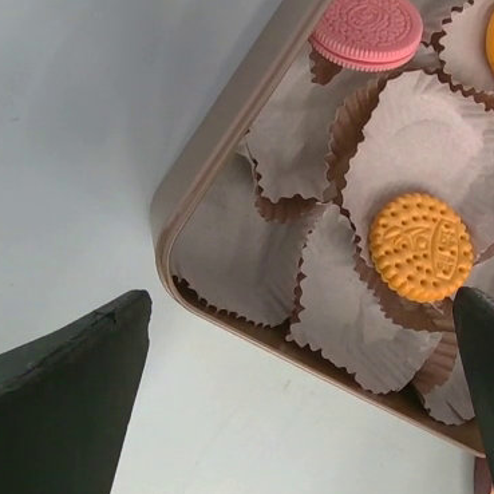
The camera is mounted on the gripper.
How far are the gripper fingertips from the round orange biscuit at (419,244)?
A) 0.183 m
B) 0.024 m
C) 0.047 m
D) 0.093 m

D

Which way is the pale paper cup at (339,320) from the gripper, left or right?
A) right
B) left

A

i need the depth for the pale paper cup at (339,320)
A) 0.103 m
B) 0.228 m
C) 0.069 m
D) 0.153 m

B

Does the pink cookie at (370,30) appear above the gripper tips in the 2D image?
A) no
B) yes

B

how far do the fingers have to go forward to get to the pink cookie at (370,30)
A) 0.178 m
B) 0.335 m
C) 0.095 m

C

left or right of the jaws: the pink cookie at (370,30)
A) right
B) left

A

